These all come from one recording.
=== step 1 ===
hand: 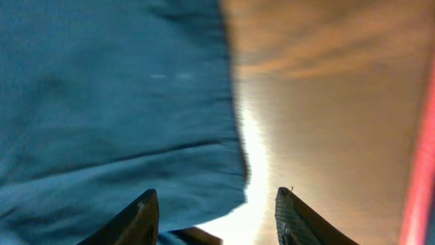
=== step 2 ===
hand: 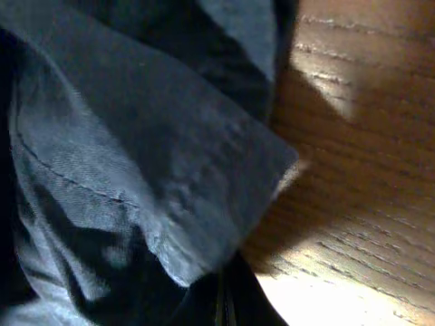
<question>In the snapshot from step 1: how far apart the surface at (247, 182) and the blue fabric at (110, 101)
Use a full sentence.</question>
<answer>The segment joining the surface at (247, 182) and the blue fabric at (110, 101) has a length of 0.155 metres.</answer>
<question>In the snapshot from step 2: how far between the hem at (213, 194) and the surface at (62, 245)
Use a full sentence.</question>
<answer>The distance separating the hem at (213, 194) and the surface at (62, 245) is roughly 0.065 metres.</answer>
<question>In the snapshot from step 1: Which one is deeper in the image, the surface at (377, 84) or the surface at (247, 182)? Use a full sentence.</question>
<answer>Depth comparison of the surface at (247, 182) and the surface at (377, 84): the farther is the surface at (247, 182).</answer>
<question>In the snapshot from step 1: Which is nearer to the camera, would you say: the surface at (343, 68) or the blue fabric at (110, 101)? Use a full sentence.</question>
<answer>Measured from the camera, the closer of the surface at (343, 68) and the blue fabric at (110, 101) is the surface at (343, 68).</answer>
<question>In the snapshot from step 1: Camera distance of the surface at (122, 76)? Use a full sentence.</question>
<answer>The distance from the camera to the surface at (122, 76) is 0.211 metres.</answer>
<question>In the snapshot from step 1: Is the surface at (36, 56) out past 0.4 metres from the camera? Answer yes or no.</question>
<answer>No</answer>
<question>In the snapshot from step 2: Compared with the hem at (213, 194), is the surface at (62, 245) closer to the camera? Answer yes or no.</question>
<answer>No</answer>
